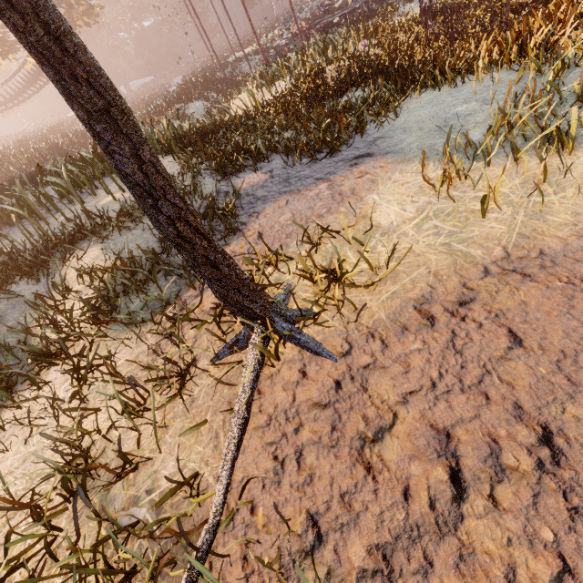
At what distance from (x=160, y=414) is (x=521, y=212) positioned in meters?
3.19

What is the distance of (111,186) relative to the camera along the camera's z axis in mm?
7992

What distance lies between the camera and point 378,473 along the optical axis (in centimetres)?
151

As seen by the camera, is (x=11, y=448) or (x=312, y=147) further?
(x=312, y=147)

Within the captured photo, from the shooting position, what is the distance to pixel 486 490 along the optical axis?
1317 millimetres

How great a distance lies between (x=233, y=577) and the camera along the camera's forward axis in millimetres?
1433

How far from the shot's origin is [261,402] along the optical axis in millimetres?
2033

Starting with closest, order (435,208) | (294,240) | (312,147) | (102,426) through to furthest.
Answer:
(102,426) → (435,208) → (294,240) → (312,147)

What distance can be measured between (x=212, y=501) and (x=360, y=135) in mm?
4734

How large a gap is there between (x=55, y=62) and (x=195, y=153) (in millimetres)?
6964

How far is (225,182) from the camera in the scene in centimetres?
521

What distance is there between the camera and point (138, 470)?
6.50 ft

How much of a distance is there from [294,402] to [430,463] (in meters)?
0.84

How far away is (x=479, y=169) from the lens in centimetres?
279

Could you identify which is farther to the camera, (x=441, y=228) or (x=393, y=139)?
(x=393, y=139)

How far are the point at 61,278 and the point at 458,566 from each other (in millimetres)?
4624

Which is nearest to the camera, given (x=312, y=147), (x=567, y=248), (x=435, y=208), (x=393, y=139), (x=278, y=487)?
(x=278, y=487)

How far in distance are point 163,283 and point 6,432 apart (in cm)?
190

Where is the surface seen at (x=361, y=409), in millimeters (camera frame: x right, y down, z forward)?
(421, 712, 1760)

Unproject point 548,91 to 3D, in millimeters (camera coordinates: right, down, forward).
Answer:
(2533, -1968, 2869)

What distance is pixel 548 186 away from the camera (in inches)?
91.4

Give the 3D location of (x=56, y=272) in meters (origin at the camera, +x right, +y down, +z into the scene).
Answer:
(-3.69, -0.29, 4.59)

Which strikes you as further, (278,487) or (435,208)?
(435,208)
